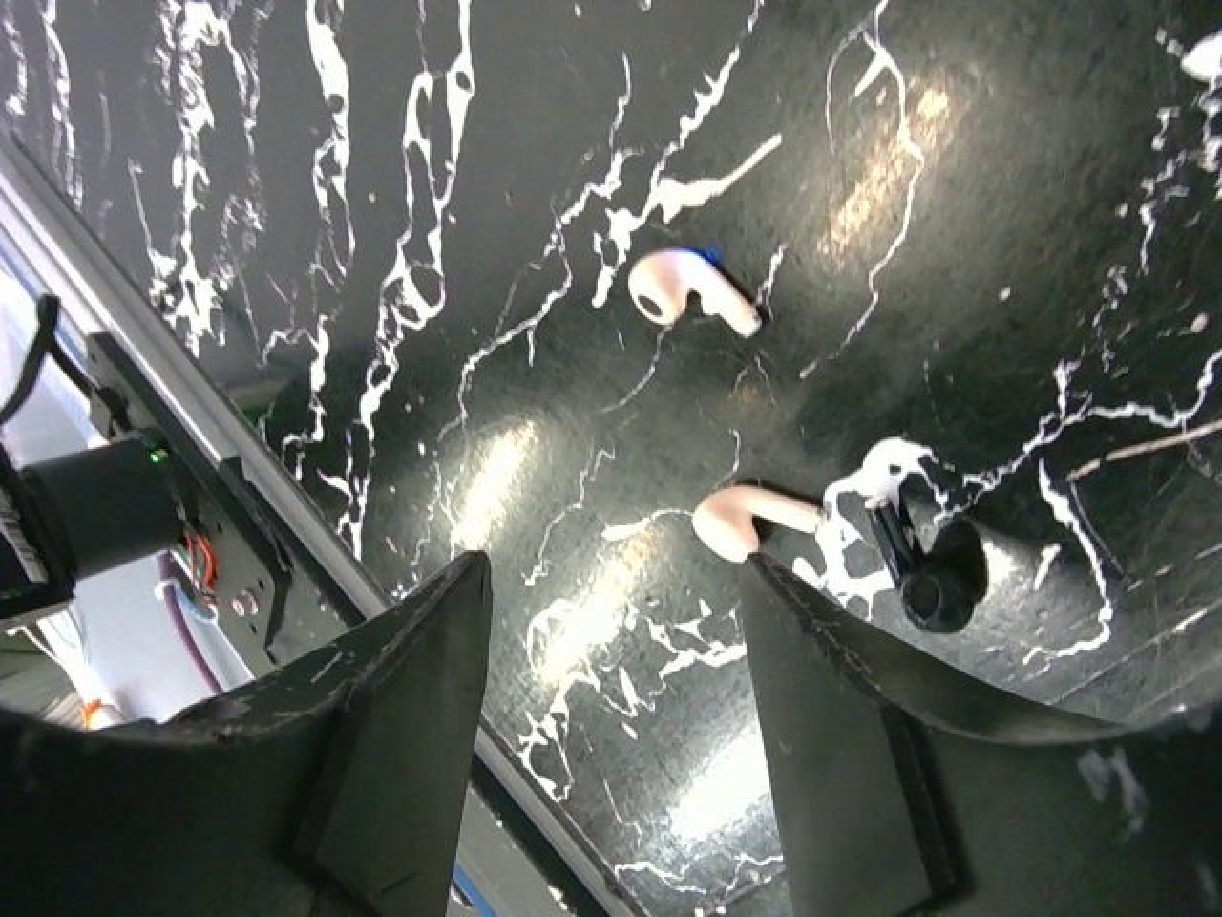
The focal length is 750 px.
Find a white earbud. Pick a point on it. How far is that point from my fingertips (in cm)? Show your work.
Where the fingertips would meet: at (609, 564), depth ≈ 14.9 cm
White earbud: at (663, 276), depth ≈ 17.0 cm
Ahead = object depth - fingertip depth = 17.0 - 14.9 = 2.1 cm
Right of the fingertips ≈ 1.2 cm
Down from the fingertips ≈ -6.3 cm
Total distance = sqrt(ahead^2 + right^2 + down^2) = sqrt(2.1^2 + 1.2^2 + (-6.3)^2) = 6.7 cm
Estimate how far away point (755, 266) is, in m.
0.167
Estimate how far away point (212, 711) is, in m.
0.073
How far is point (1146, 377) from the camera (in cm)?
12.8
